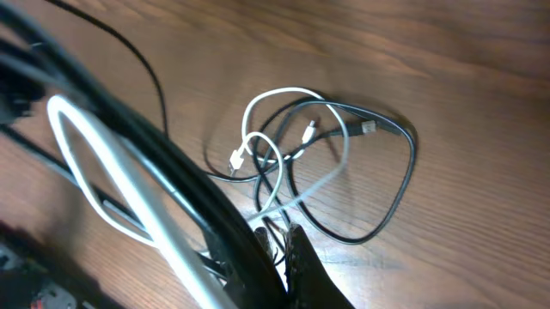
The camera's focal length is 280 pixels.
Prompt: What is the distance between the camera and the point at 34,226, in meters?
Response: Around 0.439 m

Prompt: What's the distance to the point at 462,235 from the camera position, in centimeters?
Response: Around 24.9 cm

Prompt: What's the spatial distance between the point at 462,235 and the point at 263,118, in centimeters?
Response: Around 22.6 cm

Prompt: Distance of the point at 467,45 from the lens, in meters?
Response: Around 0.256 m

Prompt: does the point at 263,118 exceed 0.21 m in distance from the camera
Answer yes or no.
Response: Yes

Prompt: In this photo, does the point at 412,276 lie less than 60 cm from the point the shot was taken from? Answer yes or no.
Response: Yes

